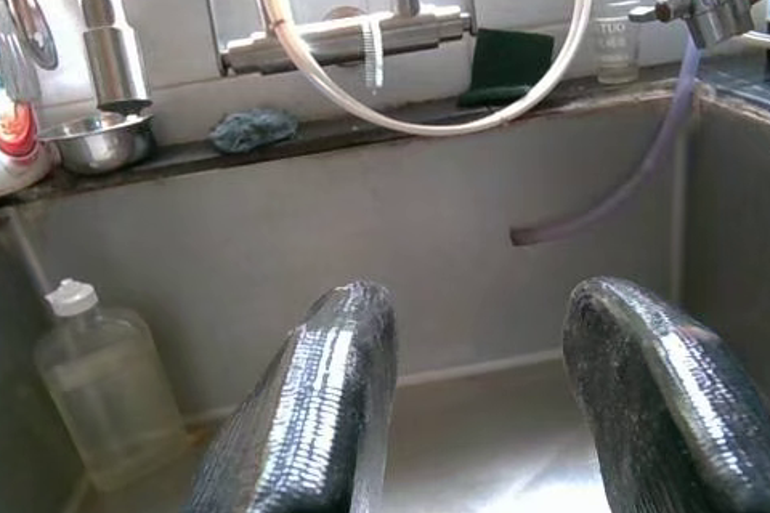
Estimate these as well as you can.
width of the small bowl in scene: 6.6 cm.
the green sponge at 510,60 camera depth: 51.2 cm.
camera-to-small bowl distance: 46.4 cm.
